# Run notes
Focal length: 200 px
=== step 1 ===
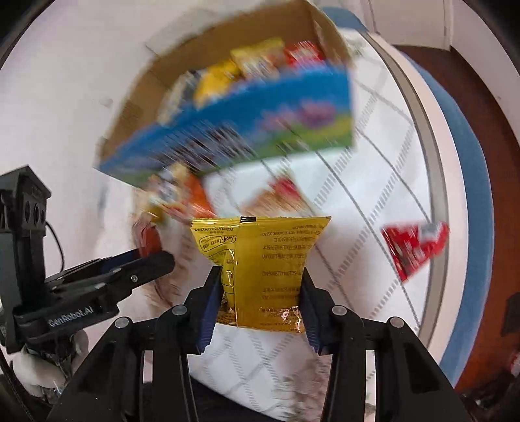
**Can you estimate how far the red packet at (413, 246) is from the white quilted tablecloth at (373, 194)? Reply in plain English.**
Taking depth into account, the white quilted tablecloth at (373, 194) and the red packet at (413, 246) are 0.067m apart.

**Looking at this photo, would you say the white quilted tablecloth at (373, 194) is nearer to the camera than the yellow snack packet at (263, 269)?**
No.

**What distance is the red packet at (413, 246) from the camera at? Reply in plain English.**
From the look of it, the red packet at (413, 246) is 0.152m from the camera.

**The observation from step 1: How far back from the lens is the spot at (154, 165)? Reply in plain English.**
From the lens, the spot at (154, 165) is about 0.249m away.

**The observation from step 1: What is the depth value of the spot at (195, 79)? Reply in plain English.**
The spot at (195, 79) is at a depth of 0.293m.

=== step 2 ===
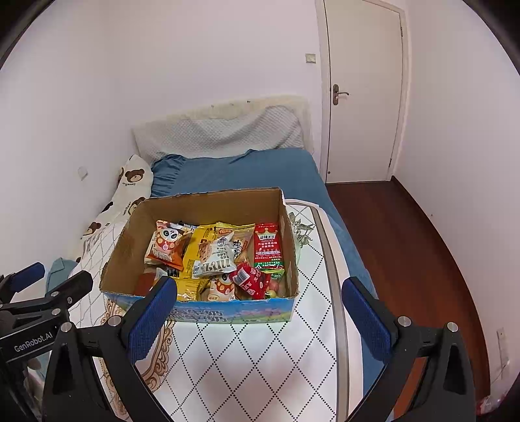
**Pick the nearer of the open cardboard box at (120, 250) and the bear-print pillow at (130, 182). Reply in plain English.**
In the comparison between the open cardboard box at (120, 250) and the bear-print pillow at (130, 182), the closer to the camera is the open cardboard box.

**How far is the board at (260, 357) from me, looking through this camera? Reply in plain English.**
From the lens, the board at (260, 357) is about 0.265m away.

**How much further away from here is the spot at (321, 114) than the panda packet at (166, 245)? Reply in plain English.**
The spot at (321, 114) is more remote from the camera than the panda packet at (166, 245) by 1.089m.

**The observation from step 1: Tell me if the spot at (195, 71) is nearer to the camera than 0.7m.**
Yes.

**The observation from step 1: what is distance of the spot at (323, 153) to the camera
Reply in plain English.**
The distance from the camera to the spot at (323, 153) is 0.199m.

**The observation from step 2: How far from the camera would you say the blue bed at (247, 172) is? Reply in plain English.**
The camera is separated from the blue bed at (247, 172) by 1.329m.

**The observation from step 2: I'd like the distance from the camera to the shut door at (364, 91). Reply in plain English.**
Relative to the camera, the shut door at (364, 91) sits at a depth of 1.241m.

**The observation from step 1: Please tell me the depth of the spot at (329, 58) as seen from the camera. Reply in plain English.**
The spot at (329, 58) is at a depth of 0.195m.

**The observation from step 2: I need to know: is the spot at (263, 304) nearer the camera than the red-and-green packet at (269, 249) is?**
Yes.

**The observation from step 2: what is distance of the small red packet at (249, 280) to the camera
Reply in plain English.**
The small red packet at (249, 280) has a depth from the camera of 0.295m.

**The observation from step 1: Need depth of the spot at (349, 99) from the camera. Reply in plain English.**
In camera coordinates, the spot at (349, 99) has a depth of 0.136m.

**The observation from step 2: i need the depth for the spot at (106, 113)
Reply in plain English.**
From where the picture was taken, the spot at (106, 113) is about 1.049m away.

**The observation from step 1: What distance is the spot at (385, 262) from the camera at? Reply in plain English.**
Relative to the camera, the spot at (385, 262) sits at a depth of 0.162m.

